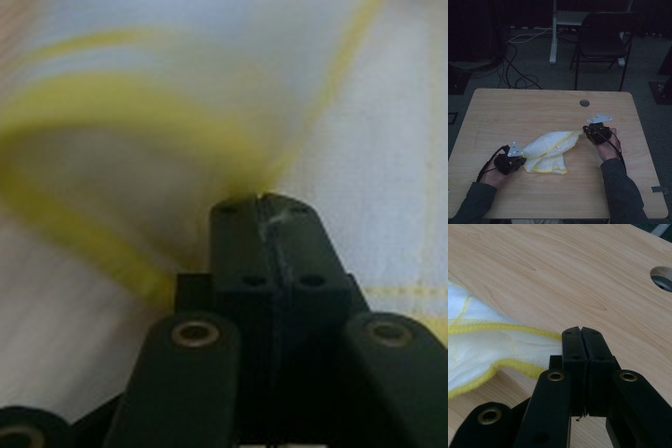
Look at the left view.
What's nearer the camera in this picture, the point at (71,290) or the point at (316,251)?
The point at (316,251)
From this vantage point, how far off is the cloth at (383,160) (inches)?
4.5 inches
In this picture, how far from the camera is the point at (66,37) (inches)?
5.2 inches
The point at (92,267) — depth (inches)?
4.4 inches
